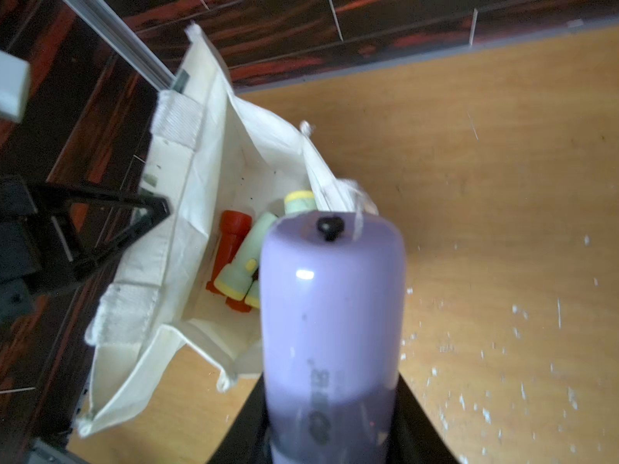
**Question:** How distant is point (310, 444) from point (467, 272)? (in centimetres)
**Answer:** 32.8

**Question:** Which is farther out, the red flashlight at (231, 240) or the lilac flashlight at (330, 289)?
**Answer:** red flashlight

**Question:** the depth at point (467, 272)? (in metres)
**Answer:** 0.324

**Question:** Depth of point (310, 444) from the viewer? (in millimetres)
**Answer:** 67

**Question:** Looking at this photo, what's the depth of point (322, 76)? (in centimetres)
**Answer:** 54.2

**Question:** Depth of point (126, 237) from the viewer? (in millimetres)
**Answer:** 203

